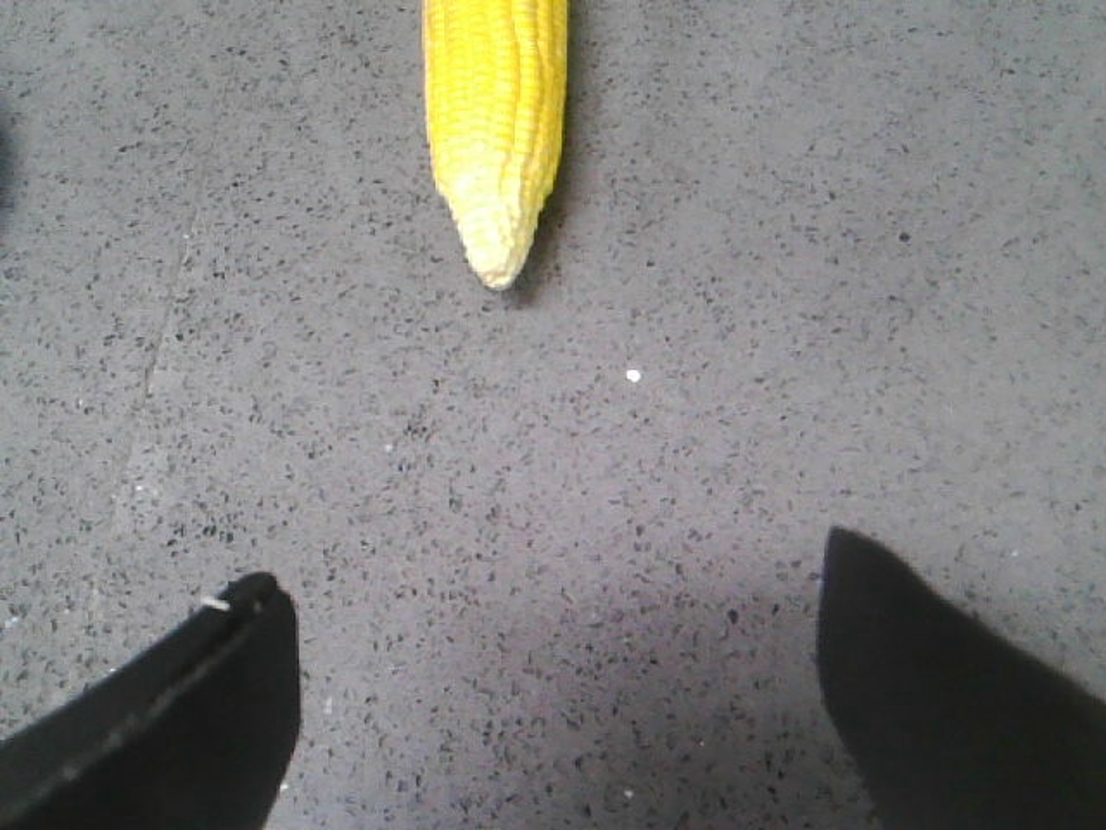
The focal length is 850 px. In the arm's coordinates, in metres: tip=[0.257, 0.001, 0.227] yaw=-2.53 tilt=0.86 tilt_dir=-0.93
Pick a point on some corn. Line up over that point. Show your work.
Corn: at (496, 52)
Where the gripper would land: (589, 736)
Gap right in the picture ≈ -0.020 m
Gap up in the picture ≈ 0.190 m
Picture right, in the arm's axes = (cos(yaw), sin(yaw)) = (cos(-2.53), sin(-2.53)) = (-0.819, -0.574)
Picture up, in the arm's axes = (-sin(yaw), cos(yaw)) = (0.574, -0.819)
Move = gap right × picture right + gap up × picture up = -0.020 × (-0.819, -0.574) + 0.190 × (0.574, -0.819) = (0.125, -0.144) m
Goal = tip + move = (0.257, 0.001) + (0.125, -0.144) = (0.382, -0.143) m
Length of the move = √(0.125² + (-0.144)²) = 0.191 m
Lined up to begin with (within 0.02 m)? 0.191 ≥ 0.02, so no
